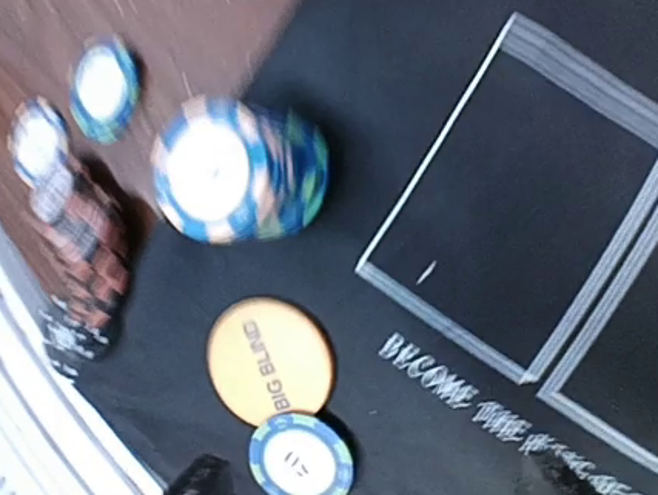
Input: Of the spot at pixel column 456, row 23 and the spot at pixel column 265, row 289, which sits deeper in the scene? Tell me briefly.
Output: The spot at pixel column 265, row 289.
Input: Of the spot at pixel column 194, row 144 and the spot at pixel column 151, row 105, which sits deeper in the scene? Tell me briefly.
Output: The spot at pixel column 151, row 105.
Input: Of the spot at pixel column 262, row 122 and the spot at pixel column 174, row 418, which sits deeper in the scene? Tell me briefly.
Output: The spot at pixel column 174, row 418.
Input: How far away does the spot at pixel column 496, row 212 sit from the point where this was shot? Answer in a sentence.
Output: I'd estimate 0.163 meters.
